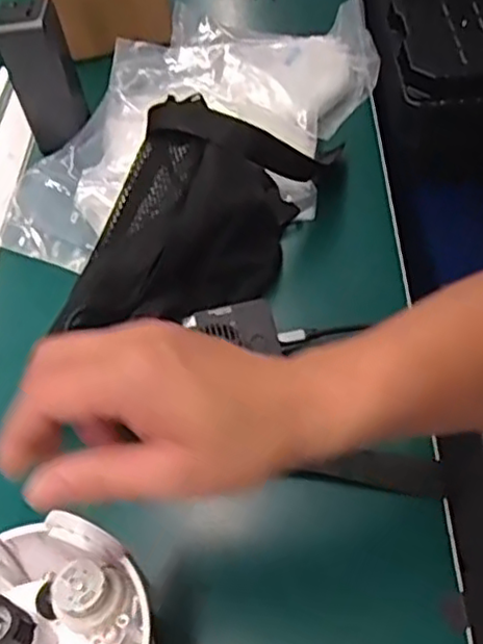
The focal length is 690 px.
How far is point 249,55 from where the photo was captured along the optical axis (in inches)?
27.19

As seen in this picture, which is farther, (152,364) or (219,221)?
(219,221)

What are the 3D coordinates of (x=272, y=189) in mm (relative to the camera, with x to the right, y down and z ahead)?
(25, -108, 573)

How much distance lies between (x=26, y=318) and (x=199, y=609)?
0.882 ft

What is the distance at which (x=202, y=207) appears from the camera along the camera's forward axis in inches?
20.00

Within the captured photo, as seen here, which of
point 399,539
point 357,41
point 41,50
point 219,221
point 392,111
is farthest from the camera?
point 392,111

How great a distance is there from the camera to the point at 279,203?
57.6cm

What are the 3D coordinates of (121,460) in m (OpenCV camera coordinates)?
(-0.050, 0.057, 0.282)

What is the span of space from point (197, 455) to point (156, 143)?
0.326 m

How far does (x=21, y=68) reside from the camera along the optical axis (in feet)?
2.000

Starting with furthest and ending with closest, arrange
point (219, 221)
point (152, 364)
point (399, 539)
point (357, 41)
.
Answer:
point (357, 41), point (219, 221), point (399, 539), point (152, 364)

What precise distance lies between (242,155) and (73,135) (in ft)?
0.701

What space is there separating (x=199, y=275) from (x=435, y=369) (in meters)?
0.232

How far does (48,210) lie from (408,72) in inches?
15.98

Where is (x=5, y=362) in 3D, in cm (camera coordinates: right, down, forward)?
(-17.7, 3.1, 52.1)

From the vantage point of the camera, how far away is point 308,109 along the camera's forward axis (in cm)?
64.6

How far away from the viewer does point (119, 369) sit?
10.83 inches

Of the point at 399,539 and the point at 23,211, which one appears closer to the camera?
the point at 399,539

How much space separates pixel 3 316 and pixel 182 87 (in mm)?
275

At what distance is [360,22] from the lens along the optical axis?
27.46 inches

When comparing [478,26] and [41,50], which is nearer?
[41,50]

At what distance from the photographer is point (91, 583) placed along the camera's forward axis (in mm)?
307

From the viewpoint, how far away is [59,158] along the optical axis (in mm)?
656
